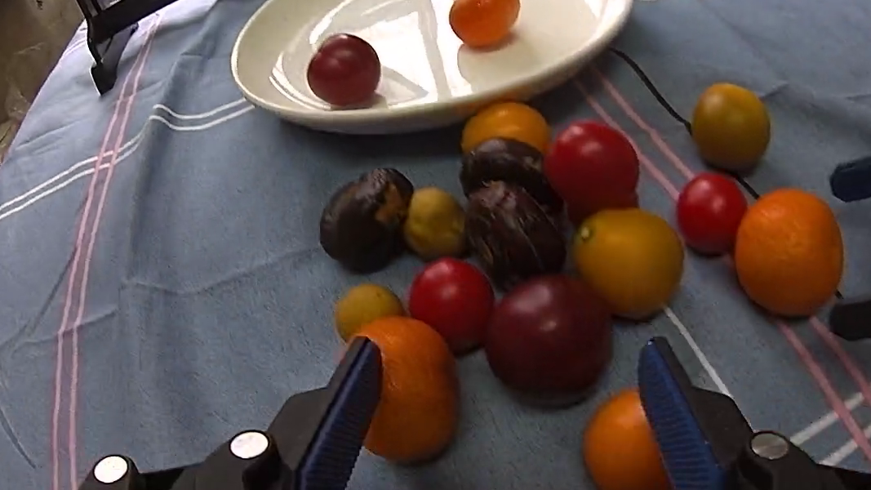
**Question:** After turning the picture upside down, would the big dark plum located at 550,335 end up nearer the bottom edge than the dark red plum located at 346,71?
**Answer:** no

**Question:** Advising a photographer using on-camera flash on two matching objects: which risks being underexposed, the large orange located at 789,251 or the dark red plum located at 346,71?
**Answer:** the dark red plum

**Question:** After rotating the image 180 degrees, is the big dark plum located at 550,335 on the left or right of the large orange located at 789,251?
**Answer:** right

**Question:** If the dark red plum located at 346,71 and the large orange located at 789,251 were both pushed leftward across the camera's view, which of the large orange located at 789,251 or the dark red plum located at 346,71 would be in the lead?
**Answer:** the dark red plum

**Question:** To help someone find the small mandarin located at 484,12, should I tell them to look right of the dark red plum located at 346,71 in the image?
**Answer:** yes

**Question:** In a depth map where nearer surfaces are rendered brighter, which of the big dark plum located at 550,335 or the small mandarin located at 484,12 would appear brighter?
**Answer:** the big dark plum

